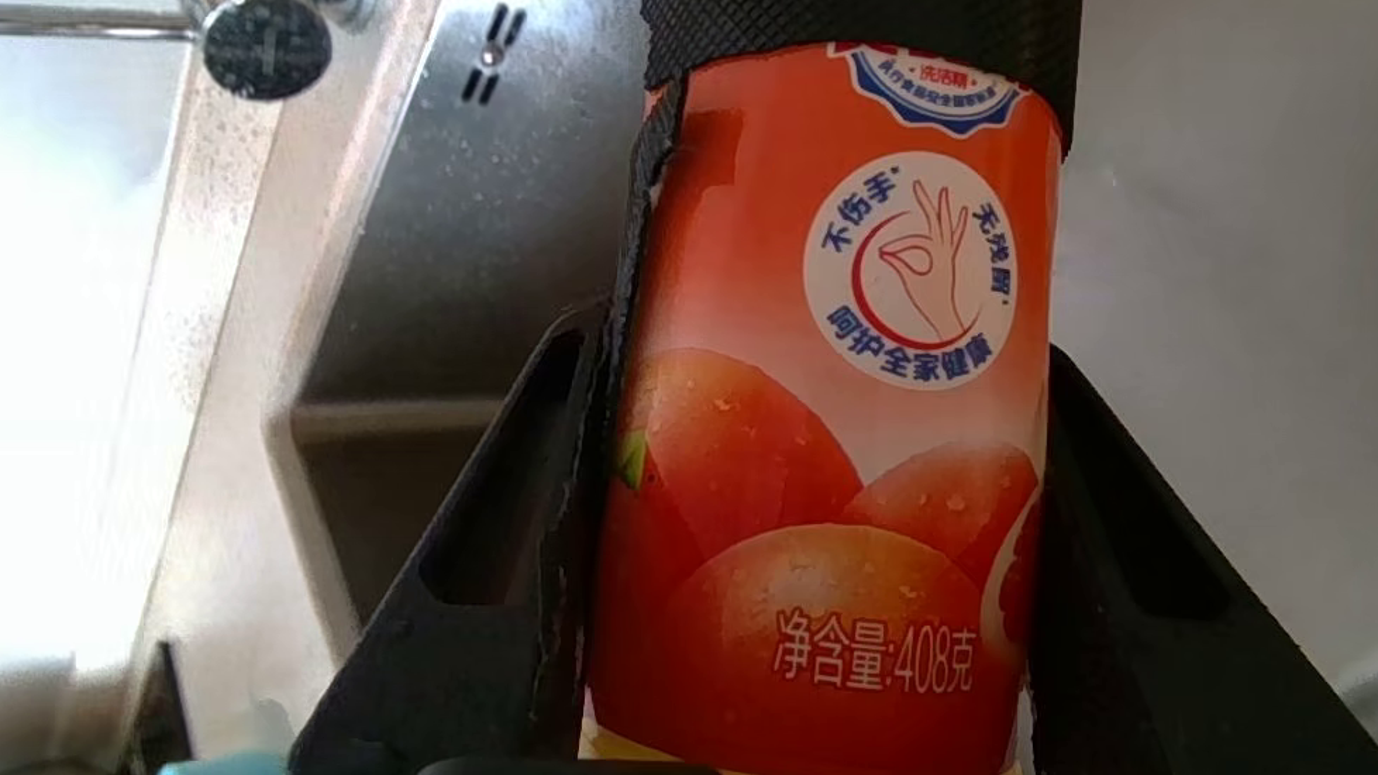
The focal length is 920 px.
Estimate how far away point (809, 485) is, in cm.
9.2
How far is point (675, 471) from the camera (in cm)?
9.7
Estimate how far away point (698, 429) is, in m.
0.096
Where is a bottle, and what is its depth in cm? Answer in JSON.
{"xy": [829, 453], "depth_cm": 9.2}
